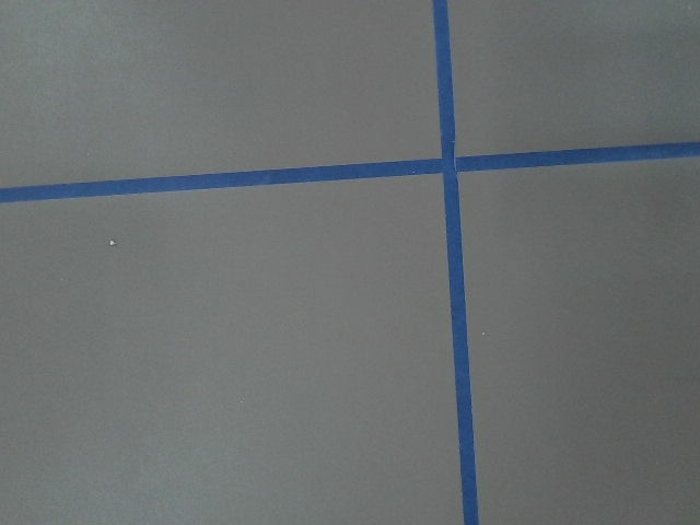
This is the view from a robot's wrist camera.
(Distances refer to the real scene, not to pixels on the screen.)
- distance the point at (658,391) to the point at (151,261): 35.6 cm
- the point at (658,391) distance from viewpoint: 34.1 cm
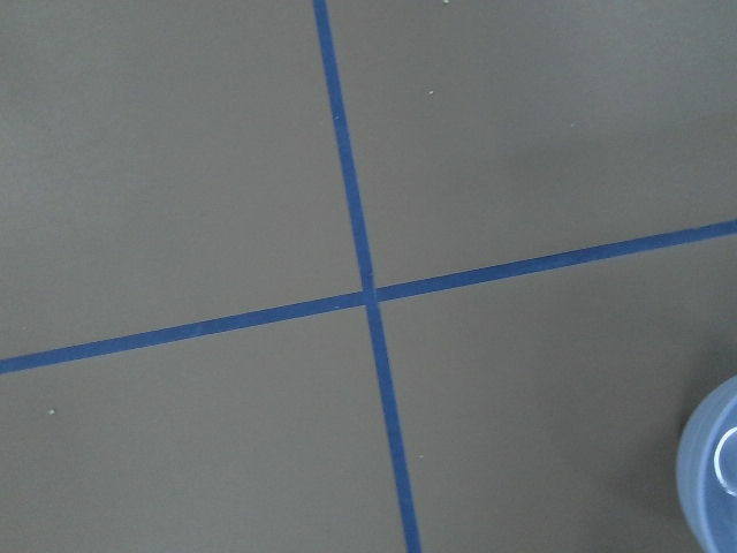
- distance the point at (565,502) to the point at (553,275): 15.6 cm
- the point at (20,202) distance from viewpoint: 38.8 cm
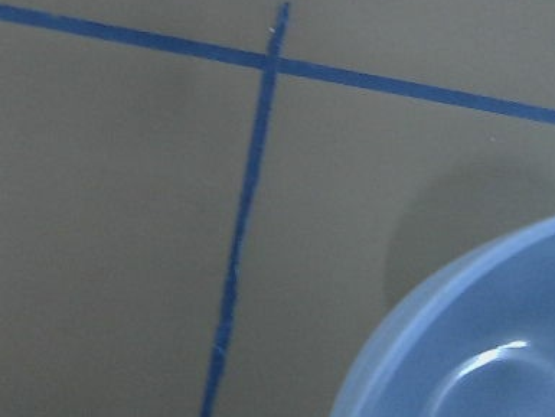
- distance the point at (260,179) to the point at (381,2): 14.0 cm
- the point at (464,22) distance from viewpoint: 43.9 cm
